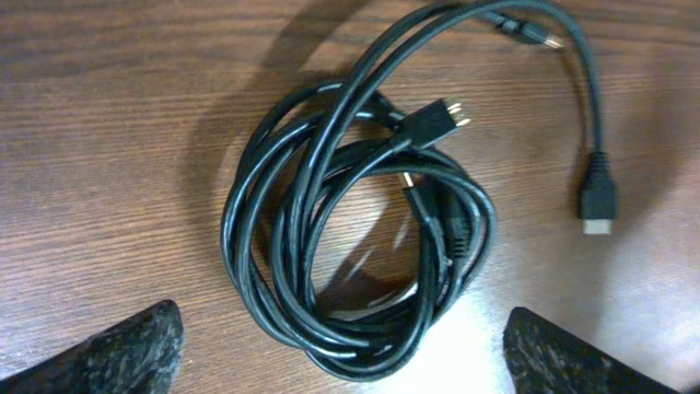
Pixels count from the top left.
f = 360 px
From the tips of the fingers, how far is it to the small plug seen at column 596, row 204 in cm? 20.3 cm
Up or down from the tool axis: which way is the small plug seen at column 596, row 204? down
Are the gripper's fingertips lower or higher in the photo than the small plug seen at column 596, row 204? lower
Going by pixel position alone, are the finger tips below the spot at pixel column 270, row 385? no
